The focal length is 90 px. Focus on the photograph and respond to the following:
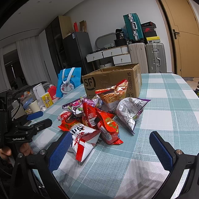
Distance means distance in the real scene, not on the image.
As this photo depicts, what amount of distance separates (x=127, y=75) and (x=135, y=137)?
187 mm

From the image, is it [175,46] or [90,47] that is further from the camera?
[90,47]

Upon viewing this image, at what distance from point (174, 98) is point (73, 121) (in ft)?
1.13

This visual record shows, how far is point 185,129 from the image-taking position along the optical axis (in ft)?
0.47

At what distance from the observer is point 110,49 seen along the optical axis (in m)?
1.94

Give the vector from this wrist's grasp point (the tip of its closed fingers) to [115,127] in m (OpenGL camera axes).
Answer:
(0.011, -0.005, -0.038)

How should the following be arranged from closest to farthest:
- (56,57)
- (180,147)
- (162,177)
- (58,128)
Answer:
(162,177), (180,147), (58,128), (56,57)

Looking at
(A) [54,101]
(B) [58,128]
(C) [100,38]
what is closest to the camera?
(B) [58,128]

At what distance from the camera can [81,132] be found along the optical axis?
0.17 m

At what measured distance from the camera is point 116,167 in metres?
0.14

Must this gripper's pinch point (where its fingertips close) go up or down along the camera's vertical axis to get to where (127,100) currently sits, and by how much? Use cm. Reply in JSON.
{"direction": "up", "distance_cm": 4.3}

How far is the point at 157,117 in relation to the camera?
215mm

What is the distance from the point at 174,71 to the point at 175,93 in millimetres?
2271

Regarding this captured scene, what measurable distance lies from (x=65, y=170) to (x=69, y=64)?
9.569 ft

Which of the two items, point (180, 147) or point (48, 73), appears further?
point (48, 73)

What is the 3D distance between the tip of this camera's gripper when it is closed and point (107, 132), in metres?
0.04

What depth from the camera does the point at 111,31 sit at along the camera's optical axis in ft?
6.66

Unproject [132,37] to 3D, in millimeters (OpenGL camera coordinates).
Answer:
(632, 1319, -1565)

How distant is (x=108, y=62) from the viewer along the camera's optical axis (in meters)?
2.22

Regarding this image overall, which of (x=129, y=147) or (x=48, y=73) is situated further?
(x=48, y=73)

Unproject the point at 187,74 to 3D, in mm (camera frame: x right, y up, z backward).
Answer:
(2062, 663, -1457)

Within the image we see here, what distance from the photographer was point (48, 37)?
2543 mm

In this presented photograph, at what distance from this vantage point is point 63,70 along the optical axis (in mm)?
835

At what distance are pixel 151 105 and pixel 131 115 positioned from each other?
0.11 meters

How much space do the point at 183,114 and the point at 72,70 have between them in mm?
840

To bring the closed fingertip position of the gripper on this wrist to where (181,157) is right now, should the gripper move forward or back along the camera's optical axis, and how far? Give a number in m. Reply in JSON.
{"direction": "back", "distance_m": 0.083}

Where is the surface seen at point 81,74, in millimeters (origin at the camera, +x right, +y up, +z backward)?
(-525, 715, -2567)
